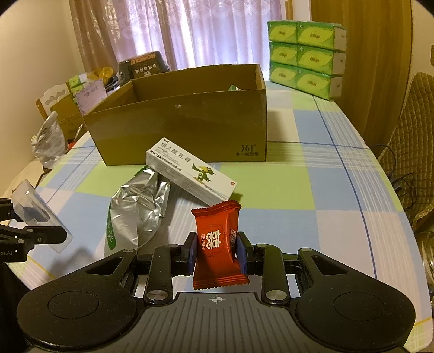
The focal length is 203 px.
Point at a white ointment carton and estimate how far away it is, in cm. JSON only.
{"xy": [189, 173], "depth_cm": 29.3}
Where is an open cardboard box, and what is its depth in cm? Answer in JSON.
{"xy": [179, 130], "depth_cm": 35.6}
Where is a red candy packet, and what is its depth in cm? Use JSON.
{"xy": [217, 241], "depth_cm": 11.7}
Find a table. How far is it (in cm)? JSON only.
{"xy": [312, 190], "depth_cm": 31.4}
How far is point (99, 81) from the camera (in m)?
1.33
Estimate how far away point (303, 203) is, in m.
0.30
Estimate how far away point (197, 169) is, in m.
0.30
